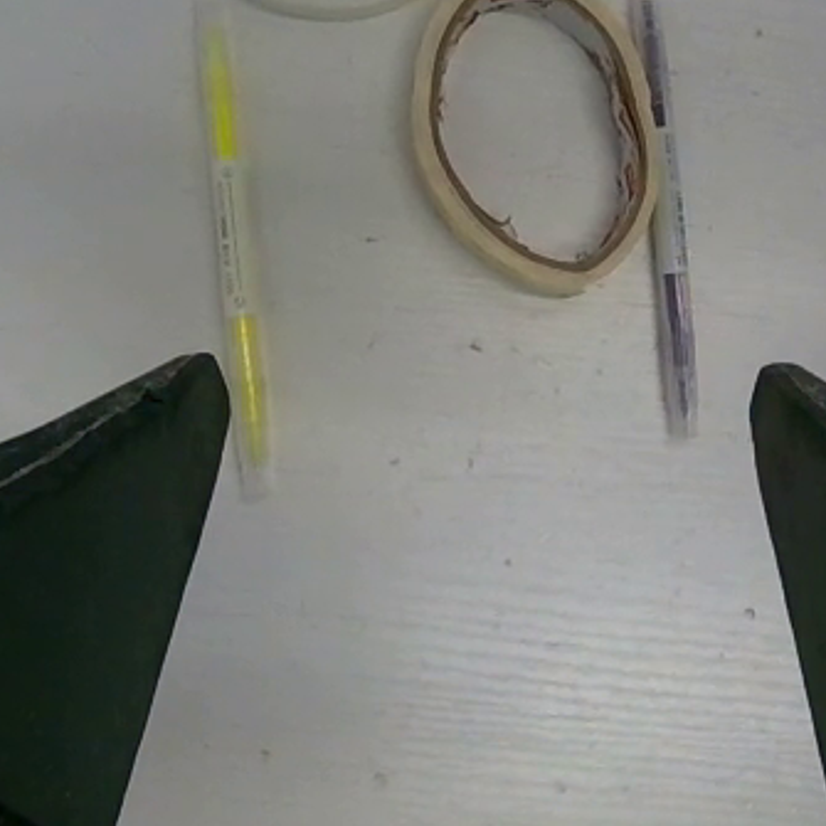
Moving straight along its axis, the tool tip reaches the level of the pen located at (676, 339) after 101 millimetres.
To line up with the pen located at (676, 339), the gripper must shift right.
